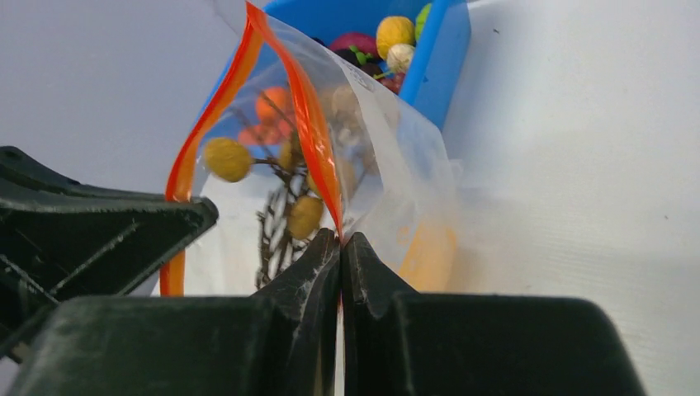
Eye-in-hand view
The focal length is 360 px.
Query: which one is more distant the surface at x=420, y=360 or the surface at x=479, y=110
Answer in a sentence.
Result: That would be the surface at x=479, y=110.
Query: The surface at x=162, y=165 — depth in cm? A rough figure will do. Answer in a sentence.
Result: It's roughly 69 cm from the lens.
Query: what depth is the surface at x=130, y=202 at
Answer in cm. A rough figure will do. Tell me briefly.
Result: 18 cm from the camera.
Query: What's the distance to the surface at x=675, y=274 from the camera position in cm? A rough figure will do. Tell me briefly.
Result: 26 cm or so.
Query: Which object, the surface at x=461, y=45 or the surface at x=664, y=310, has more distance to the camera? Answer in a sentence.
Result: The surface at x=461, y=45 is more distant.
